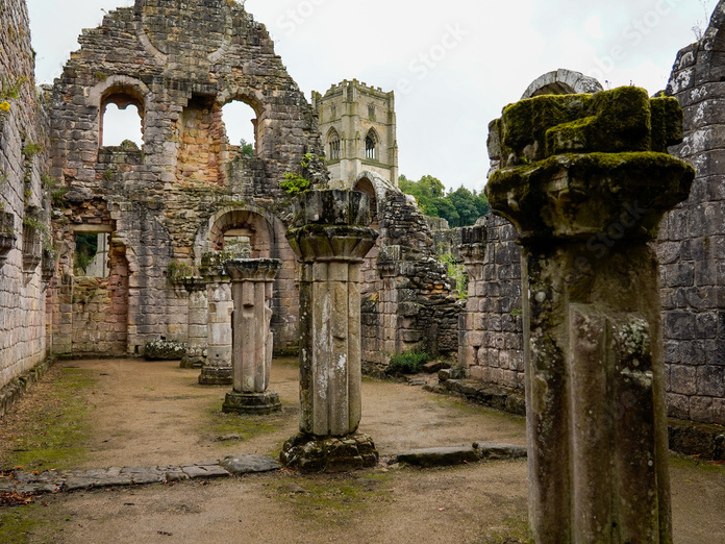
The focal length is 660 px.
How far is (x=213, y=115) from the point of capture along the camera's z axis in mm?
18628

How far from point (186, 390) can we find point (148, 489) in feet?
19.8

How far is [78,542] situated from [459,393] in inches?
276

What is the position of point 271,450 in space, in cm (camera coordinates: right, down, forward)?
(-91, 177, 664)

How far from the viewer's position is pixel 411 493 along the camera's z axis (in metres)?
5.19

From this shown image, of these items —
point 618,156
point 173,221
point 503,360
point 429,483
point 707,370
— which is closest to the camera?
point 618,156

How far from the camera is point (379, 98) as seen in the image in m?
54.4

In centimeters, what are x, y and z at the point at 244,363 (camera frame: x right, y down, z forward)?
(-162, 124, 906)

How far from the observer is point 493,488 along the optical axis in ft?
17.4

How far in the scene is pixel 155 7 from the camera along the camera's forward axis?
17781 millimetres

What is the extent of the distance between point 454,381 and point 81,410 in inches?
216

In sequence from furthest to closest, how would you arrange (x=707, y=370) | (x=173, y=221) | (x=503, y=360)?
1. (x=173, y=221)
2. (x=503, y=360)
3. (x=707, y=370)

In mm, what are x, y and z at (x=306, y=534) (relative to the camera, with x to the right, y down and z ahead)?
(-357, 1657, 4258)

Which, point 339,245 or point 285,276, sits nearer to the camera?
point 339,245

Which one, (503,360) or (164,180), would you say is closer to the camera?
(503,360)

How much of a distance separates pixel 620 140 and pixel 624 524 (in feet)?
4.70

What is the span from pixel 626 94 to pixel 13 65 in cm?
997

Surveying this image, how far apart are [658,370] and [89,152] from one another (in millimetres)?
16986

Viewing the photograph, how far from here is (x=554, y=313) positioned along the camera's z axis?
8.79ft

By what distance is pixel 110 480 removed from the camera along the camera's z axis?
5.33m

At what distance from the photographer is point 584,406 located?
8.30ft

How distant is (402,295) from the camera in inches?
538

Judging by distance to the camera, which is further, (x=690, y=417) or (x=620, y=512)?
(x=690, y=417)
